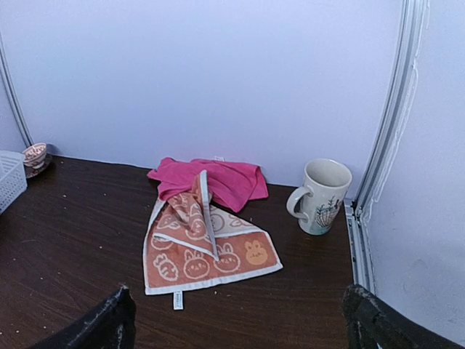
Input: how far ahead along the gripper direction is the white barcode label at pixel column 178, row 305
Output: About 18.2 centimeters
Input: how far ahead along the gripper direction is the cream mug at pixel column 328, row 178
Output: About 37.1 centimeters
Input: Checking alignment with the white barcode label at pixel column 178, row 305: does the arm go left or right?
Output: Left
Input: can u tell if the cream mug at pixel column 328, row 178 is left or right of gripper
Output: Right
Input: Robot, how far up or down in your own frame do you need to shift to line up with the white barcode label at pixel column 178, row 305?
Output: Down: 26.2 centimeters
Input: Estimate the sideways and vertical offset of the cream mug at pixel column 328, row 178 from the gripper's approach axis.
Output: Right: 18.5 centimeters, then down: 11.4 centimeters
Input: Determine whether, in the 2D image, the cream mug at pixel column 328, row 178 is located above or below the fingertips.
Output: Above
